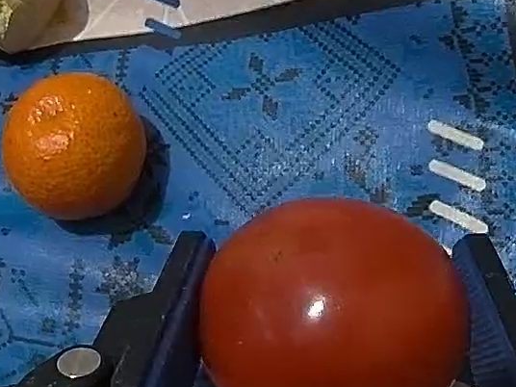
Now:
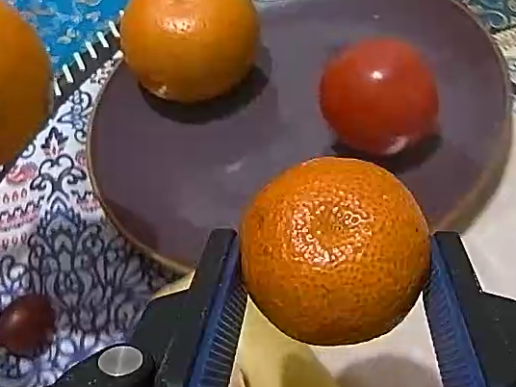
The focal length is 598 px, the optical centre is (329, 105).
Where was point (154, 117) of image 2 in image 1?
out of view
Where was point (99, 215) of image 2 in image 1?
out of view
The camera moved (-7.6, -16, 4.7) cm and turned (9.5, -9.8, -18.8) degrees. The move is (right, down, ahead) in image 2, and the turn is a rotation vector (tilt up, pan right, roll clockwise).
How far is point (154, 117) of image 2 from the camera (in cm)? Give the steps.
Same point in image 1: out of view, so can't triangulate
Estimated depth ≈ 28.4 cm
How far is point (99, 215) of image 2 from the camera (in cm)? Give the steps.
Same point in image 1: out of view, so can't triangulate
Estimated depth ≈ 25.3 cm
